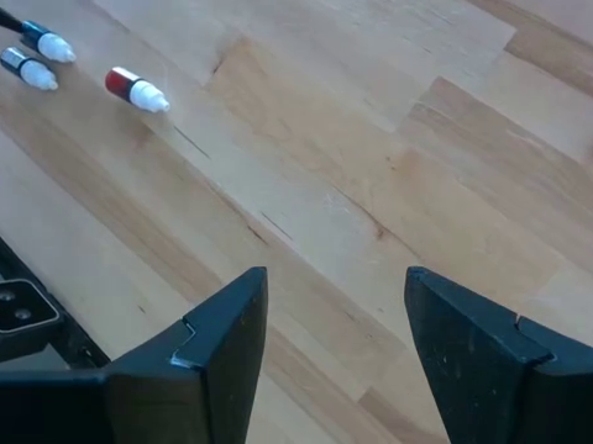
Of pixel column 4, row 123 and pixel column 172, row 246, the lower depth value goes to pixel column 172, row 246.
The range from the camera to pixel column 387, row 250 is 0.233 metres.
Between pixel column 434, row 226 and pixel column 521, row 412, the one that lies farther from the camera is pixel column 434, row 226.
The camera sees pixel column 491, row 306 at a depth of 0.080 metres.
Relative to the camera, pixel column 374, row 195 sits at a depth of 0.237 metres.
The segment joining pixel column 4, row 123 and pixel column 374, row 195 has a length of 0.298 metres.
The actual distance between pixel column 387, row 250 and pixel column 521, row 412 is close to 0.174 metres.
